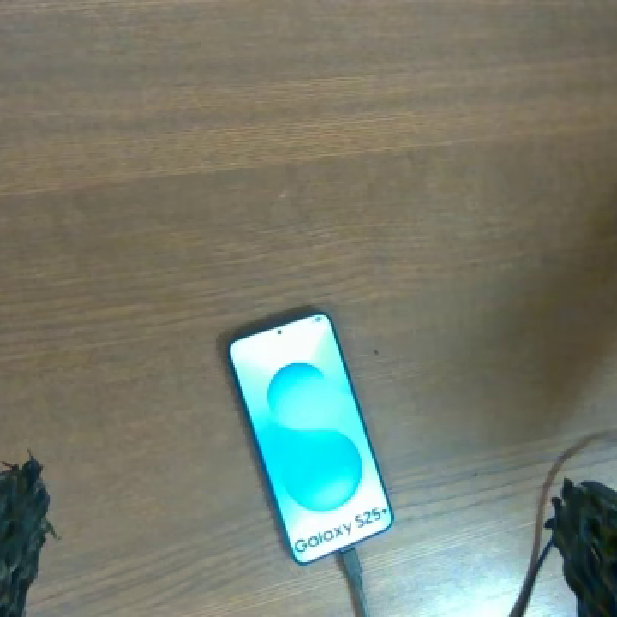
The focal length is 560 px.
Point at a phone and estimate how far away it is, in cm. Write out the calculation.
Location: (293, 379)
Endpoints: (276, 326), (345, 545)
Size in pixels = √((345 − 276)² + (545 − 326)²) = 230 px
Physical size ≈ 15.6 cm
Distance from the camera = focal length × physical size ÷ size in pixels = 560 × 15.6 ÷ 230 = 38.0 cm
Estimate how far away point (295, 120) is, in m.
0.404
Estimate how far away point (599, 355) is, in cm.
45.0
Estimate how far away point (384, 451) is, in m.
0.398
